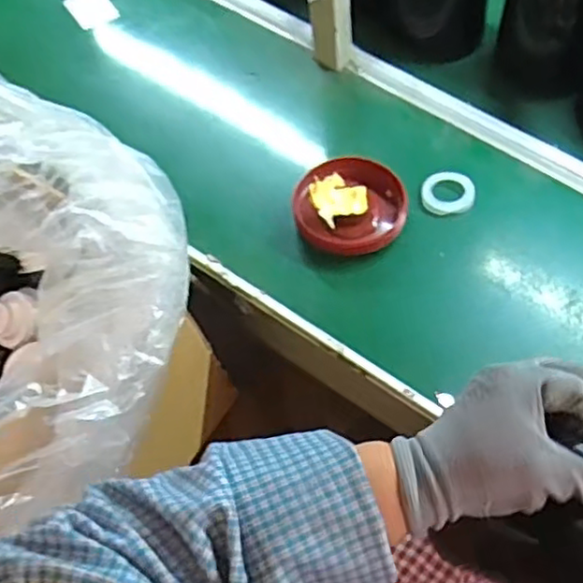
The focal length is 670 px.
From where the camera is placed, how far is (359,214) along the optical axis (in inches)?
28.90

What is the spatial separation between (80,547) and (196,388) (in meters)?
0.466

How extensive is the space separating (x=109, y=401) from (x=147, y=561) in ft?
0.865

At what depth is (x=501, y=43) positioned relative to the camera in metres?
0.874

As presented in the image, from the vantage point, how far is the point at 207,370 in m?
0.771

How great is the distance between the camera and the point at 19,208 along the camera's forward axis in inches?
28.66

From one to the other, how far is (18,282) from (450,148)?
0.511 m

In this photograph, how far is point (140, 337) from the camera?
59.8 cm

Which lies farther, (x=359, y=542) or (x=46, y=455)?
(x=46, y=455)

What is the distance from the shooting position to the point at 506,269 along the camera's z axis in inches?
28.35

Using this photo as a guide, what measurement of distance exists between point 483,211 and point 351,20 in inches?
12.12

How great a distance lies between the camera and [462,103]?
2.761 ft

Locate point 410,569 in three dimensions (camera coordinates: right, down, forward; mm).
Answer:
(92, 217, 489)

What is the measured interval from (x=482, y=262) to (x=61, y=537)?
1.799 ft

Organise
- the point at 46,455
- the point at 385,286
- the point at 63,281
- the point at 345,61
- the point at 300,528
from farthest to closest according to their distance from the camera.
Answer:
the point at 345,61
the point at 385,286
the point at 63,281
the point at 46,455
the point at 300,528

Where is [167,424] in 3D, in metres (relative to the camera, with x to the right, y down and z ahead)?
(-0.134, 0.150, 0.755)

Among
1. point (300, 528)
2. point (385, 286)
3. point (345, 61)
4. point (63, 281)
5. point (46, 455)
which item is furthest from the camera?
point (345, 61)

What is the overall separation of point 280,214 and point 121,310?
0.232 m

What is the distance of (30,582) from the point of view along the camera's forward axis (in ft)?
0.958

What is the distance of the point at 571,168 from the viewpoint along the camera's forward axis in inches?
30.52

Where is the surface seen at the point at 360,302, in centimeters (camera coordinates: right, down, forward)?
(7.7, 1.4, 72.9)

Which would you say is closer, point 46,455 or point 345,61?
point 46,455
